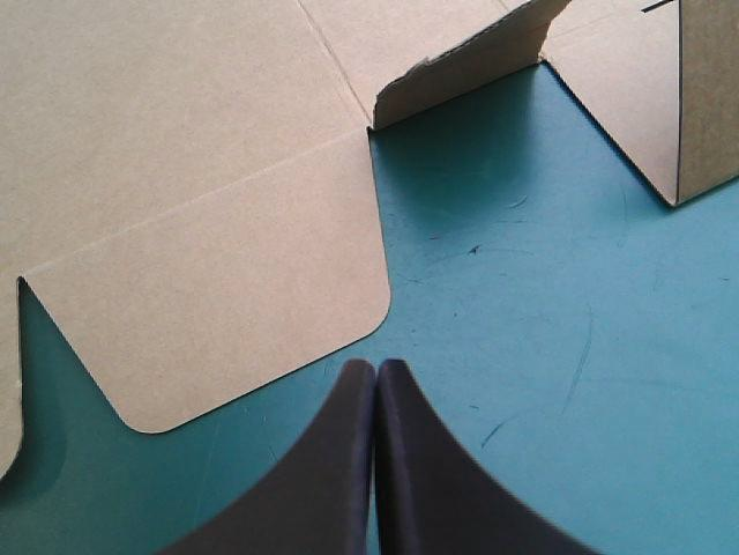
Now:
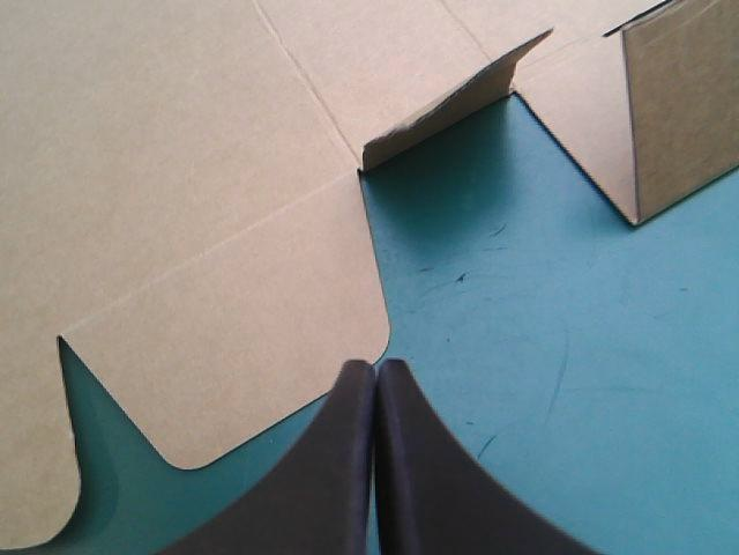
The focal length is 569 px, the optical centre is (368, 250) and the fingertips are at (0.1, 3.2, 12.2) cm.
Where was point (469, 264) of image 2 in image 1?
[483, 235]
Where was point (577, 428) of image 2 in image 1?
[598, 421]
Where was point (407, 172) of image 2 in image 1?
[421, 135]
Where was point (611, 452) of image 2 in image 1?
[635, 450]
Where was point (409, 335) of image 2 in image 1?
[411, 307]
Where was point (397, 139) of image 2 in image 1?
[414, 92]
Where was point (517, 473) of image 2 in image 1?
[527, 464]
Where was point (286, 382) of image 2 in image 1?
[270, 346]
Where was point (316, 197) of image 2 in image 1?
[320, 153]
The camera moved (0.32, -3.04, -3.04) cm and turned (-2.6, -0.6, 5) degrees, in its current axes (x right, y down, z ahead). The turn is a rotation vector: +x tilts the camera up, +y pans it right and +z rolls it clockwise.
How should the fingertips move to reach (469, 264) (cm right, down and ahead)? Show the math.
Same point in image 1: (483, 235)
Lens distortion: small
Corrected for the turn = (483, 235) rotated by (2.6, 0.6, -5) degrees = (487, 199)
Disparity in y = 199 - 264 = -65 px
Pixels from centre = 199 - 250 = -51 px
Depth = (focal length · move down - pixels from centre · move ahead) / disparity = (569 · (-3.04) - (-51) · (-3.04)) / (-65) = (-1729.76 - 155.04) / (-65) = -1884.8 / (-65) = 29.0 cm
Right of the camera = (x - centre x) · depth / focal length = (469 - 368) · 29.0 / 569 = 5.1 cm
Down from the camera = (y - centre y) · depth / focal length = (264 - 250) · 29.0 / 569 = 0.7 cm
From the fingertips = (right, down, depth) - fingertips = (5.1, 0.7, 29.0) - (0.1, 3.2, 12.2) = (5.0, -2.5, 16.8) cm
If I closed now, would that point be between the fingertips? no
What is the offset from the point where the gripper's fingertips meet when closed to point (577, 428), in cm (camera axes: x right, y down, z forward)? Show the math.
Same point in image 1: (598, 421)
Lens distortion: small
Corrected for the turn = (598, 421) rotated by (2.6, 0.6, -5) degrees = (615, 373)
Disparity in y = 373 - 428 = -55 px
Pixels from centre = 373 - 250 = 123 px
Depth = (focal length · move down - pixels from centre · move ahead) / disparity = (569 · (-3.04) - 123 · (-3.04)) / (-55) = (-1729.76 - (-373.92)) / (-55) = -1355.84 / (-55) = 24.7 cm
Right of the camera = (x - centre x) · depth / focal length = (577 - 368) · 24.7 / 569 = 9.1 cm
Down from the camera = (y - centre y) · depth / focal length = (428 - 250) · 24.7 / 569 = 7.7 cm
From the fingertips = (right, down, depth) - fingertips = (9.1, 7.7, 24.7) - (0.1, 3.2, 12.2) = (9.0, 4.5, 12.5) cm
If I closed now, would that point be between the fingertips? no
